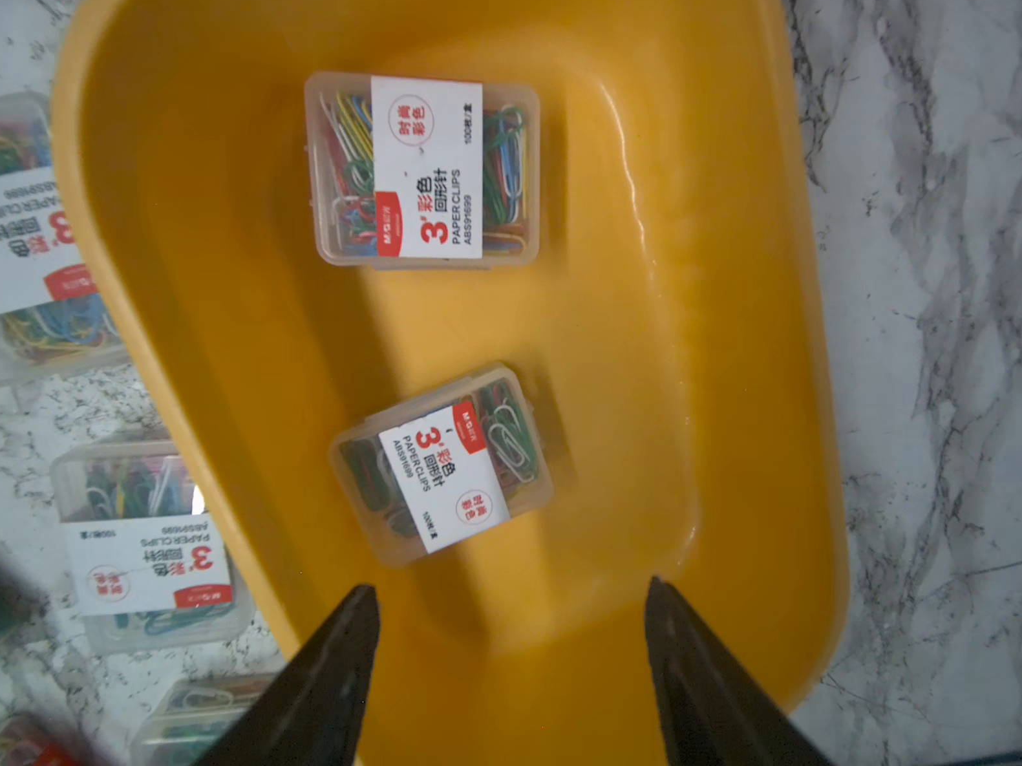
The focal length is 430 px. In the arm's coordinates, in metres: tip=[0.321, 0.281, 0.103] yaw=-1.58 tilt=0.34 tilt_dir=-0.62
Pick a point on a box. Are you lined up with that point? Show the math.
Box: pixel (411, 527)
Going straight down, the gripper lands at: (482, 486)
Gap right in the picture: about -0.025 m
Gap up in the picture: about -0.014 m
Picture right, in the arm's axes = (cos(yaw), sin(yaw)) = (cos(-1.58), sin(-1.58)) = (-0.009, -1.000)
Picture up, in the arm's axes = (-sin(yaw), cos(yaw)) = (1.000, -0.009)
Move = gap right * picture right + gap up * picture up = -0.025 * (-0.009, -1.000) + (-0.014) * (1.000, -0.009) = (-0.014, 0.025) m
New position = tip + move = (0.321, 0.281) + (-0.014, 0.025) = (0.307, 0.306) m
Distance to move = sqrt((-0.014)^2 + 0.025^2) = 0.029 m
Lined up (within 0.02 m)? 0.029 >= 0.02, so no
